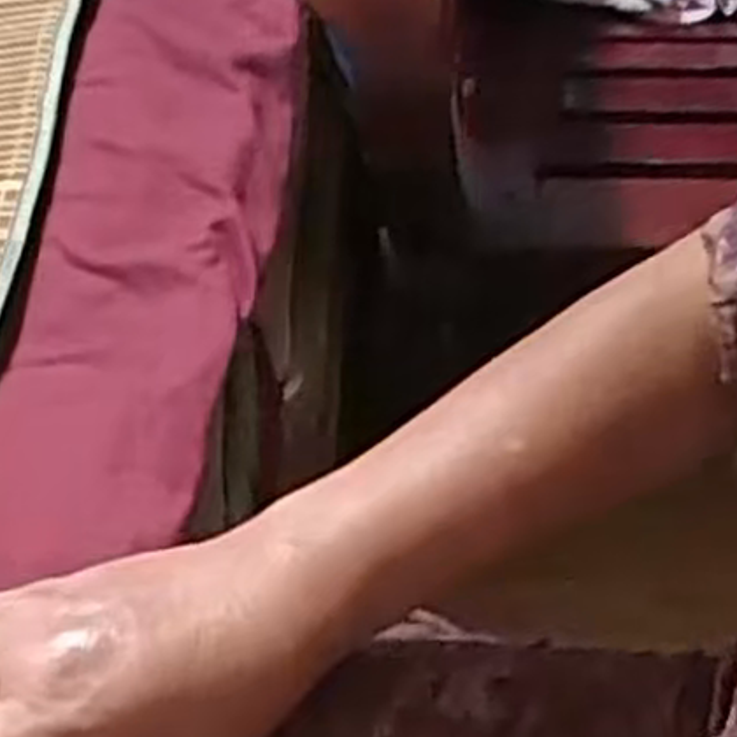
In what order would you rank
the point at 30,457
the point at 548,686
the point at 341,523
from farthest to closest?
1. the point at 30,457
2. the point at 548,686
3. the point at 341,523

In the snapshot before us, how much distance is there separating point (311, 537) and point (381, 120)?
31.4 cm

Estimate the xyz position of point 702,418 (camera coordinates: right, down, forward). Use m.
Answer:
(0.122, 0.018, 0.469)

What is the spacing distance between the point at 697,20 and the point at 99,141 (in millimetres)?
468

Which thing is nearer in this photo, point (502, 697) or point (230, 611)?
point (230, 611)

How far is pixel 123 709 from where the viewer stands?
397 millimetres

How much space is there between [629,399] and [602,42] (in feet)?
1.658

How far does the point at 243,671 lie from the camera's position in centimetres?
41.4

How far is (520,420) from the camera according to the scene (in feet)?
1.507

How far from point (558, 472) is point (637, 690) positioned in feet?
0.340

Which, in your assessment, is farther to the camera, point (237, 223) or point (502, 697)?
point (237, 223)

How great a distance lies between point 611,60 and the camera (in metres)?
0.884

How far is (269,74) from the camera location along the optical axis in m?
0.744

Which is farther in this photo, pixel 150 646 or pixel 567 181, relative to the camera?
pixel 567 181

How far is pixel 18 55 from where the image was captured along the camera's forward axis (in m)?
0.695

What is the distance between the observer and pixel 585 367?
46.6cm

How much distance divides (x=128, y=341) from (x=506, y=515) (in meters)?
0.228

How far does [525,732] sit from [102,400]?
0.233m

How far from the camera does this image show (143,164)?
0.666 metres

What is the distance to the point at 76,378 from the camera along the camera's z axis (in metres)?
0.587

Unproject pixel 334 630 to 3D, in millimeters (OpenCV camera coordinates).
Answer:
(-11, 84, 428)

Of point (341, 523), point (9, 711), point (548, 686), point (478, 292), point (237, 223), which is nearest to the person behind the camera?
point (9, 711)

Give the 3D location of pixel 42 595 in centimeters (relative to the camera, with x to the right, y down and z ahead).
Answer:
(-10.2, 7.1, 42.4)
